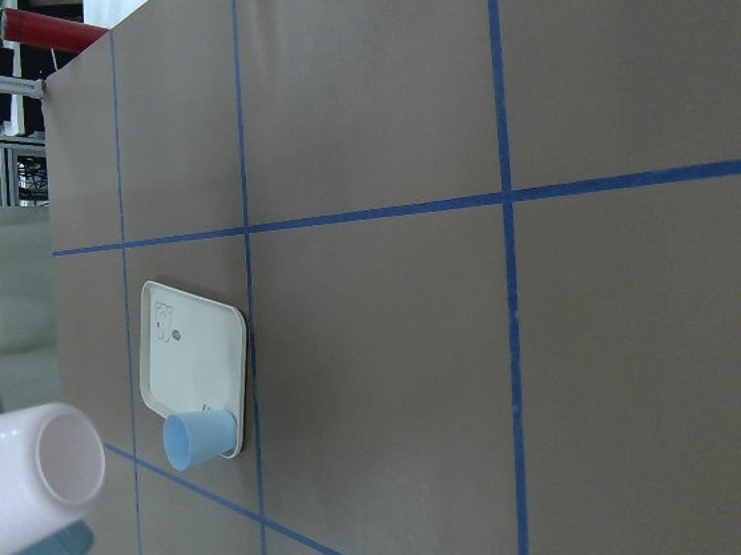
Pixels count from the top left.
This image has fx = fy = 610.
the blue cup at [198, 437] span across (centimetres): 6.7
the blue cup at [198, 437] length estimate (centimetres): 10.2
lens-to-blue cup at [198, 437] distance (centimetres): 82.7
